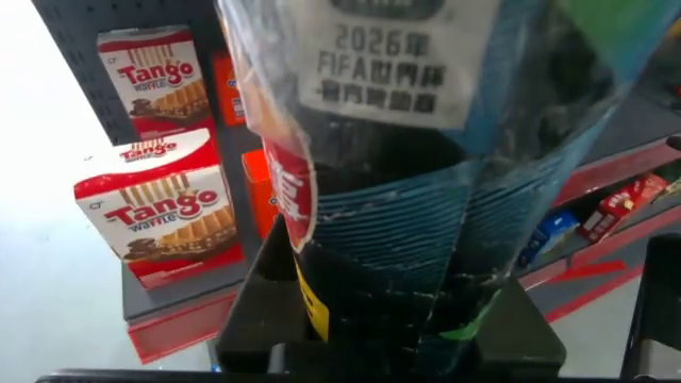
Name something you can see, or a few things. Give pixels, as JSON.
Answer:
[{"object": "chip can", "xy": [427, 213]}]

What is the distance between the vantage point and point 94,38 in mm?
337

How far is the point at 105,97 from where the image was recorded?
14.82 inches

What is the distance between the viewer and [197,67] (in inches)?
14.23

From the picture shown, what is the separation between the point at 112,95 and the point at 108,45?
6.4 centimetres

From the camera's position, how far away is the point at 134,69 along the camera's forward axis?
341mm

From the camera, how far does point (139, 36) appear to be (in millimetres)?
340

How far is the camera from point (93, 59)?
0.348m

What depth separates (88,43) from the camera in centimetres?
33.8

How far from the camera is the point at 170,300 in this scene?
289 millimetres

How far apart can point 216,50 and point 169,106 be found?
0.082 m

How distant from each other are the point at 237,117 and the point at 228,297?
0.771ft

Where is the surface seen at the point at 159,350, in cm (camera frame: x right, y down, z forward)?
(-15.3, 12.9, 28.8)

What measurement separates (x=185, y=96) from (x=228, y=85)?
0.055 meters

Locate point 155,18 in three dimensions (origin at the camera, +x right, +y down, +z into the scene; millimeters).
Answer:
(-186, -179, 344)
